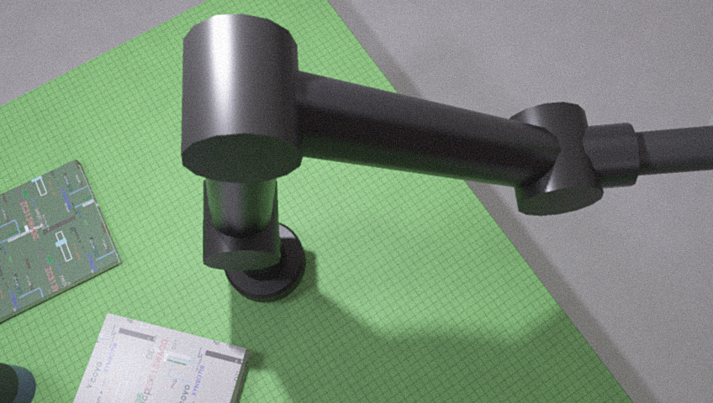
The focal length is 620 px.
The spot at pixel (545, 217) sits 149.9 cm from the camera.
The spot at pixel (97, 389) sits 71.4 cm from the camera.
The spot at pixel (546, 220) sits 149.7 cm from the camera.
